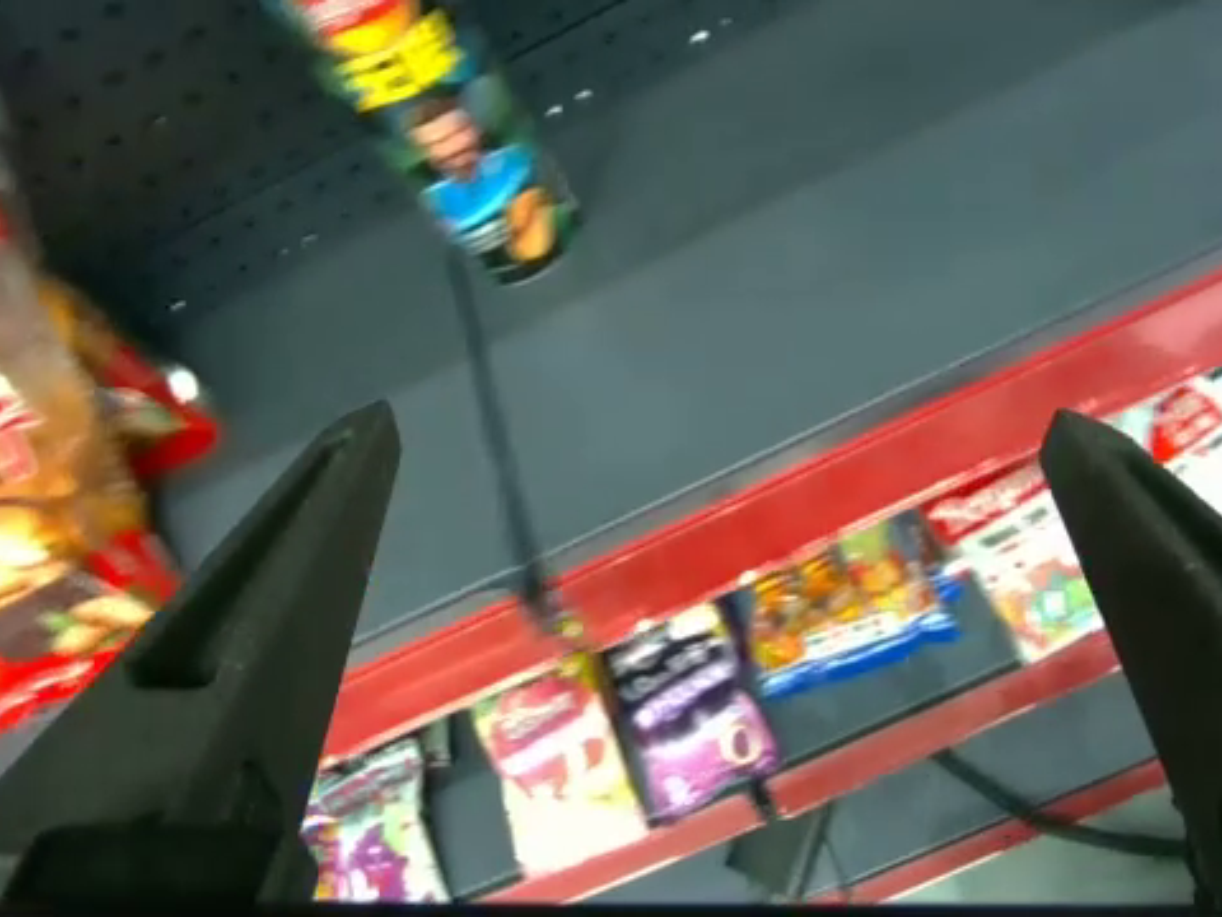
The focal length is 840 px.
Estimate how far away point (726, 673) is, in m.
0.717
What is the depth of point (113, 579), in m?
0.383
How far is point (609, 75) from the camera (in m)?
0.504
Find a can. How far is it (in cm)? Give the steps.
Location: (413, 72)
Endpoints: (384, 153), (495, 67)
Apparent size = sqrt((495 - 384)^2 + (153 - 67)^2) = 140 px
Physical size: about 6.4 cm
Depth = focal length * physical size / apparent size = 840 * 6.4 / 140 = 38.4 cm
